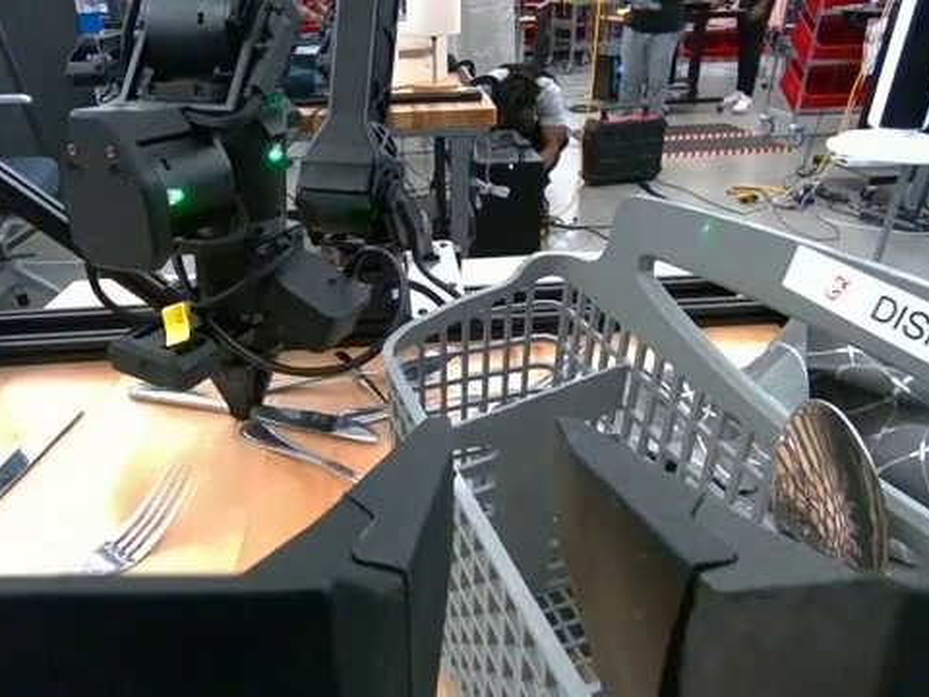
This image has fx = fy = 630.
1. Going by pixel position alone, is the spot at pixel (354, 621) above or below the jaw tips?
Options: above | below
below
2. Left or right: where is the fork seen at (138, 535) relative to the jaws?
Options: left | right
left
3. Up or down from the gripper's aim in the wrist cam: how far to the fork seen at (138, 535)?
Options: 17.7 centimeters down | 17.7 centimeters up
17.7 centimeters down
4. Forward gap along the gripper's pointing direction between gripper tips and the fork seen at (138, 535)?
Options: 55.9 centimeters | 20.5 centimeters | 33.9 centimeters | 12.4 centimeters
20.5 centimeters
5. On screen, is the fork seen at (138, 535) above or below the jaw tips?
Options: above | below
below
